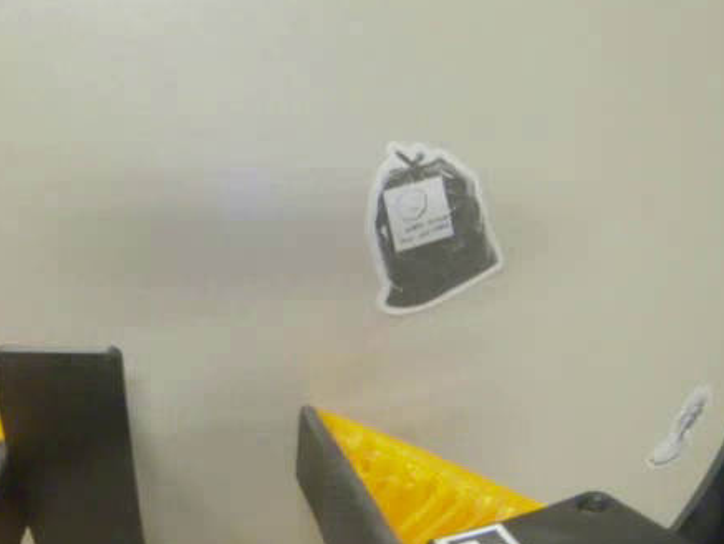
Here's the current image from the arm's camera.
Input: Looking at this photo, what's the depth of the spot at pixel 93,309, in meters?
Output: 0.121 m
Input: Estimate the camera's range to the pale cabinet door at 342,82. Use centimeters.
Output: 13.4 cm
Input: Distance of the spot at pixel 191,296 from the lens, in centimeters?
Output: 12.9 cm
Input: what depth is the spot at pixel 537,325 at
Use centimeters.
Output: 16.4 cm
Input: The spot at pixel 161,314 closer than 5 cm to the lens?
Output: no
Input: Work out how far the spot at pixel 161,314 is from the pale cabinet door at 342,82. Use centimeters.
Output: 8.3 cm
